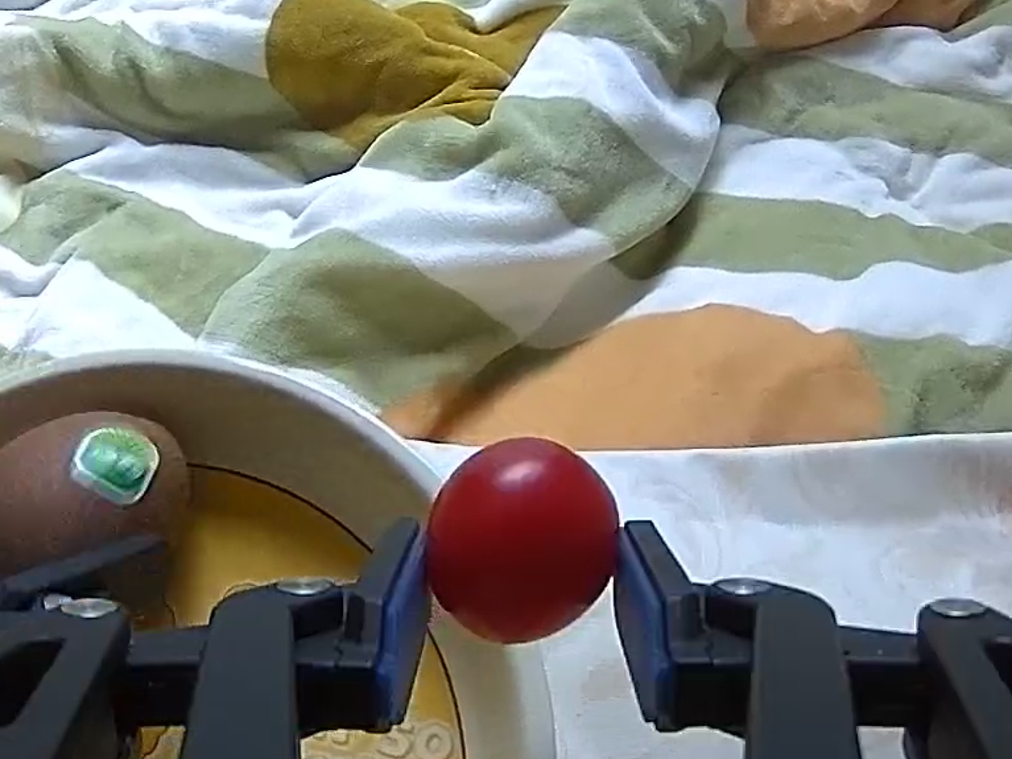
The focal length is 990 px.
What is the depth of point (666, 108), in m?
0.551
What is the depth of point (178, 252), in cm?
53.4
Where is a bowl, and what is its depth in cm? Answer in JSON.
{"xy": [301, 478], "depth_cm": 23.1}
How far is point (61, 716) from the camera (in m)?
0.068
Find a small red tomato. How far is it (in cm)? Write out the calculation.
Location: (520, 526)
Opposite edges: (523, 438), (523, 640)
Apparent span = 640 - 438 = 202 px
Real span: about 2.8 cm
Distance from the camera = focal length * real span / apparent span = 990 * 2.8 / 202 = 13.7 cm
